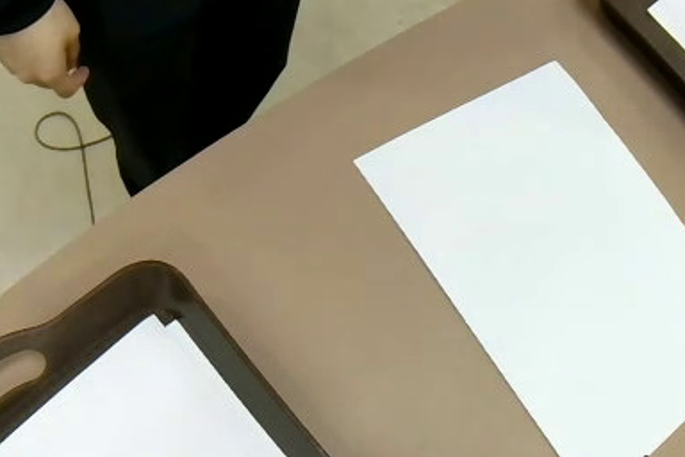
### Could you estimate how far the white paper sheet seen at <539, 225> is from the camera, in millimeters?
The white paper sheet seen at <539, 225> sits about 472 millimeters away.

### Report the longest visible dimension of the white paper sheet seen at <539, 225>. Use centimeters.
29.2 centimeters, roughly.

